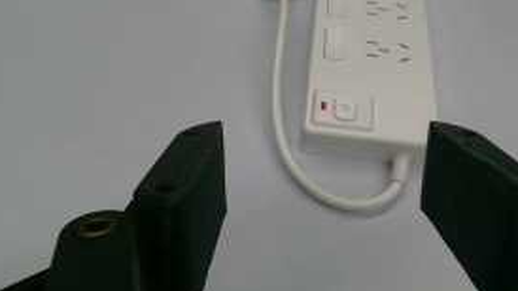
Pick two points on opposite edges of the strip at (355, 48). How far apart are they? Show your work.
Actual size ≈ 8.3 cm
Endpoints: (313, 44), (429, 56)
Apparent size = √((429 − 313)² + (56 − 44)²) = 117 px
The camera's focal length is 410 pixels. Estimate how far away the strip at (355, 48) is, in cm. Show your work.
Depth = focal length × actual size / apparent size = 410 × 8.3 / 117 = 29.1 cm
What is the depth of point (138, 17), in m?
0.33
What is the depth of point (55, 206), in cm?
23.8
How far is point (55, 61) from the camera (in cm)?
29.6
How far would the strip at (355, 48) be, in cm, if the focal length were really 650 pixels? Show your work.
Depth = focal length × actual size / apparent size = 650 × 8.3 / 117 = 46.1 cm
